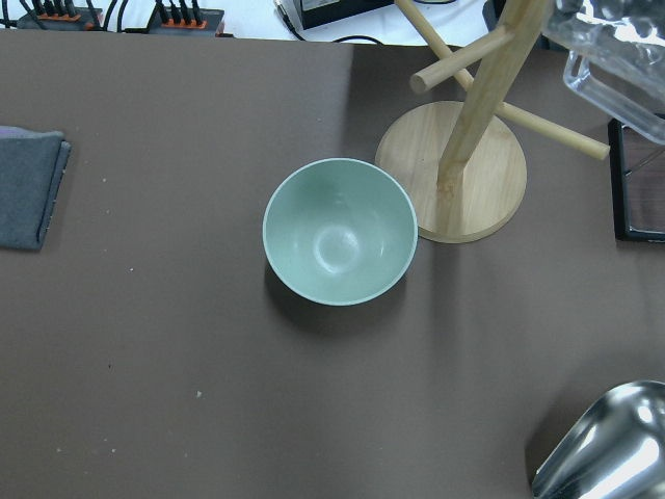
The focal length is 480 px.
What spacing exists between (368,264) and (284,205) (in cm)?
9.7

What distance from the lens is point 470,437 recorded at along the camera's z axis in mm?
426

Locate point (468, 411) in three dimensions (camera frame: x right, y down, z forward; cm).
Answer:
(12.1, 14.7, 43.2)

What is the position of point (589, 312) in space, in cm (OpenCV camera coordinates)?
(24.1, 6.1, 45.2)

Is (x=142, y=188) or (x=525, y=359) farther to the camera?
(x=142, y=188)

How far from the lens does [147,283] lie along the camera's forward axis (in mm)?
470

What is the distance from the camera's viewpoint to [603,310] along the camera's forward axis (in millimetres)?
452

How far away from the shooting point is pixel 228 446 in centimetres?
42.9

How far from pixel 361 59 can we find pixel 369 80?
2.8 cm

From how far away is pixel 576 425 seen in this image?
1.329ft

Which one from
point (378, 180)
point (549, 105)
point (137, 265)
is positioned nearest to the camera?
point (378, 180)

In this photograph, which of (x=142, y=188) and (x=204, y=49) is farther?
(x=204, y=49)

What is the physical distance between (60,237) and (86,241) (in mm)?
28

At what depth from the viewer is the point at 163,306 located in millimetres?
463

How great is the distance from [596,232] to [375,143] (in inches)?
9.31

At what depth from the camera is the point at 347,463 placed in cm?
42.3

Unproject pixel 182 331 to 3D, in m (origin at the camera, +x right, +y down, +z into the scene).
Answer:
(-0.144, 0.079, 0.457)

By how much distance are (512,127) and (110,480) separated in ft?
1.690

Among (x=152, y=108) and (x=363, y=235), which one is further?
(x=152, y=108)

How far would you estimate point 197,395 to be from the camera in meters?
0.441

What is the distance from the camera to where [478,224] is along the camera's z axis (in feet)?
1.528

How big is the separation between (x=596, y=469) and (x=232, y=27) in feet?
2.174

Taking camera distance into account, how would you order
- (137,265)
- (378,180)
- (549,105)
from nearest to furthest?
(378,180), (137,265), (549,105)
